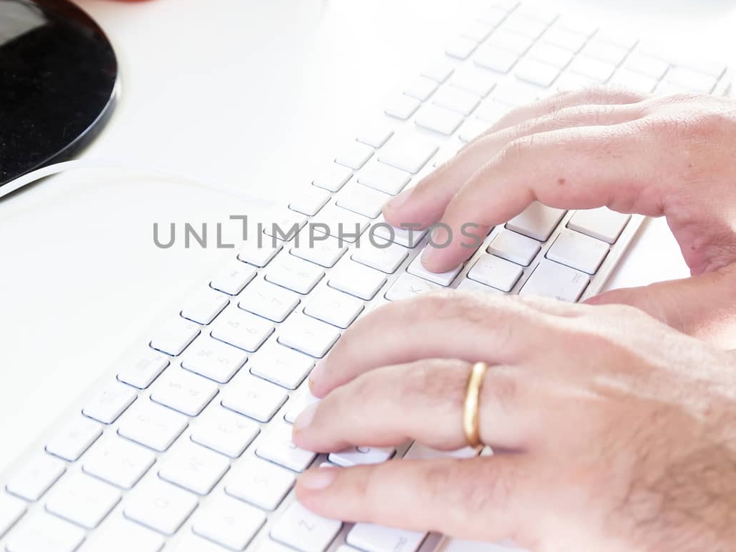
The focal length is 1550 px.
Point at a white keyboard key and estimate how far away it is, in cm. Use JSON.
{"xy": [45, 540], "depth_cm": 40.2}
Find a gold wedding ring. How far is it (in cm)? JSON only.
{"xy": [473, 406], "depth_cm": 41.7}
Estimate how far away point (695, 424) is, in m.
0.42
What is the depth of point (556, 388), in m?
0.42
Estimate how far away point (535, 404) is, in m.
0.42
